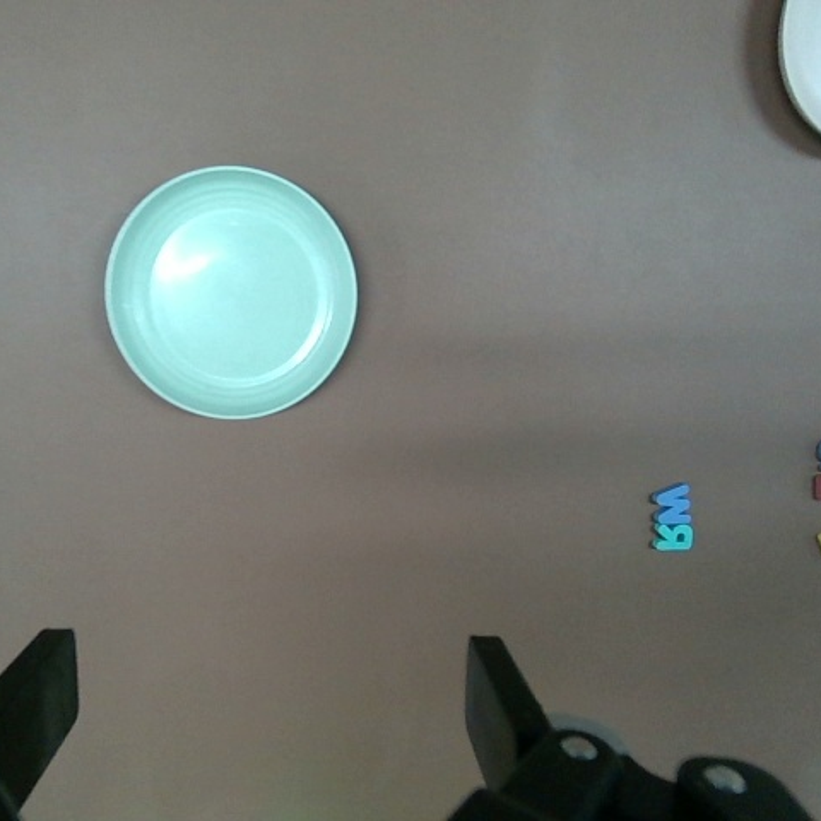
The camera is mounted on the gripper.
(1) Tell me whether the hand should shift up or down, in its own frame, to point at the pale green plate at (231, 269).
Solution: up
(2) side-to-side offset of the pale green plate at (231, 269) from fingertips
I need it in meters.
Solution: left: 0.059 m
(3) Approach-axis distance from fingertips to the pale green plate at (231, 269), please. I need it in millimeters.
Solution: 397 mm
